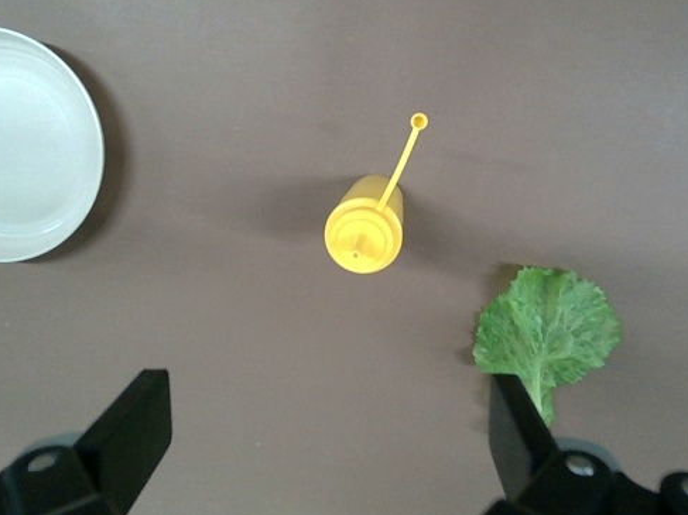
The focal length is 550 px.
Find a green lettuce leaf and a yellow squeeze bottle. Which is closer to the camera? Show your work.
Green lettuce leaf: pixel (551, 329), depth ≈ 45.8 cm
Yellow squeeze bottle: pixel (362, 234), depth ≈ 31.8 cm
Depths: 31.8 < 45.8
Answer: yellow squeeze bottle
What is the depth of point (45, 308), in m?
0.50
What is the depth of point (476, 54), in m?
0.45
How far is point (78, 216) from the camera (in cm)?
47.0
